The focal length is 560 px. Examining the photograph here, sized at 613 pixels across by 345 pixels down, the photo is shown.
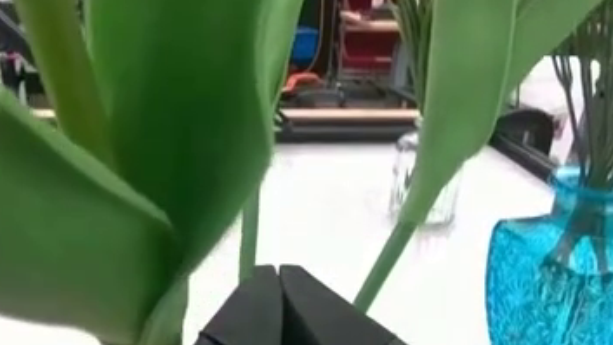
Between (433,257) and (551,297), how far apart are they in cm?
17.4

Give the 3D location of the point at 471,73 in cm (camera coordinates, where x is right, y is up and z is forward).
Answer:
(3.5, 2.1, 12.7)

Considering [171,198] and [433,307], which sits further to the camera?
[433,307]

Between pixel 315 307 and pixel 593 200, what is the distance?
0.26 meters

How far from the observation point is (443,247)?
504mm

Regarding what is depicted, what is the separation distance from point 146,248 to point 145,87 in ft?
0.07

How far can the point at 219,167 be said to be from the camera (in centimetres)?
7.3

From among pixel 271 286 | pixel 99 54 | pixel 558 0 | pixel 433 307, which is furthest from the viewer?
pixel 433 307

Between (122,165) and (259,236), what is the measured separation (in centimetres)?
42.6

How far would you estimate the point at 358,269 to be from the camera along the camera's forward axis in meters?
0.46

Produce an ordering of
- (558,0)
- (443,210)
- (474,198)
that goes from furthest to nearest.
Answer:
1. (474,198)
2. (443,210)
3. (558,0)

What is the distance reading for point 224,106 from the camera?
0.07 m

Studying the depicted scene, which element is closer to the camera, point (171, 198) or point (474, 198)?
point (171, 198)

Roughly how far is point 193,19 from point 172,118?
0.01 m

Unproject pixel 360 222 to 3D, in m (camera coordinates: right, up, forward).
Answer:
(0.048, -0.047, 0.536)

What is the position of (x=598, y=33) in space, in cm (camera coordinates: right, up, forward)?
(12.9, 6.2, 27.3)

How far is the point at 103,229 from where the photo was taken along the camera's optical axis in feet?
0.20

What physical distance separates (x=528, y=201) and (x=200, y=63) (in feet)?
1.95

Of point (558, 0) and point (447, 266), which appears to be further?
point (447, 266)

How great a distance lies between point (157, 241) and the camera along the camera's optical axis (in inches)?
2.83

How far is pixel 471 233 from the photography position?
534 millimetres

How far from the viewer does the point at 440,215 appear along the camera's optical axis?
53.7cm

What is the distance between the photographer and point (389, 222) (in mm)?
542
